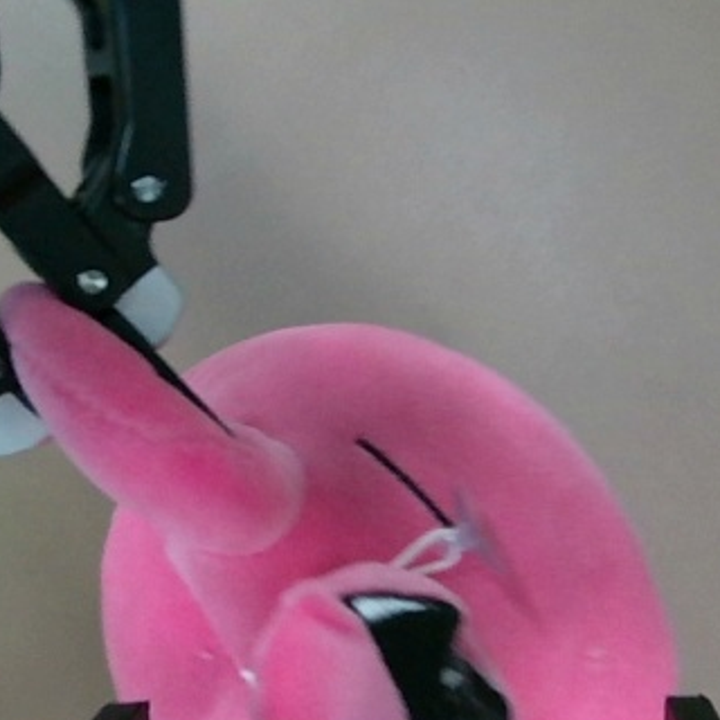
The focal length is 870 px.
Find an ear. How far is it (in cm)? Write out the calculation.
Pixel: (223, 493)
Edges: (12, 353), (284, 530)
Size in pixels = √((284 - 12)² + (530 - 353)²) = 325 px
Real size ≈ 6.4 cm
Distance from the camera = focal length × real size / size in pixels = 870 × 6.4 / 325 = 17.1 cm
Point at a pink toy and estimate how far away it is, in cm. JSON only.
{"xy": [388, 631], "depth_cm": 17.1}
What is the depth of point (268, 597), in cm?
18.9
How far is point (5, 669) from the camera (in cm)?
62.8
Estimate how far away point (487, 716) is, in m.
0.18
